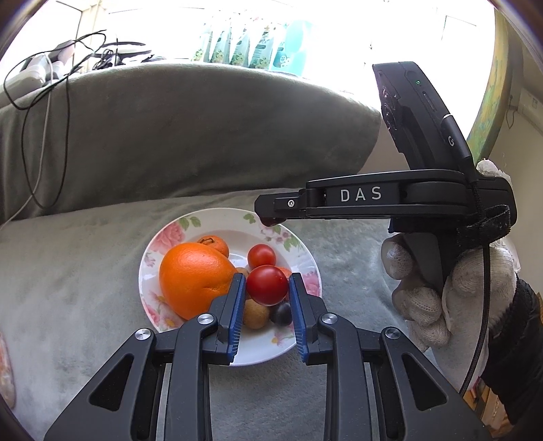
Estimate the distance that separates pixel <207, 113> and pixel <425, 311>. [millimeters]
~310 millimeters
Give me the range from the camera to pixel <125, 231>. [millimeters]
Roughly 217 millimeters from the viewpoint.
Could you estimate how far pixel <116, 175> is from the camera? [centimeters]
I'd estimate 23.9 centimeters.
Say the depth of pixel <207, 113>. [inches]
Maybe 9.8 inches.
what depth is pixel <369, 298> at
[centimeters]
Approximately 23.1 centimeters.
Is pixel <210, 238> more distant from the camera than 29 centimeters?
no
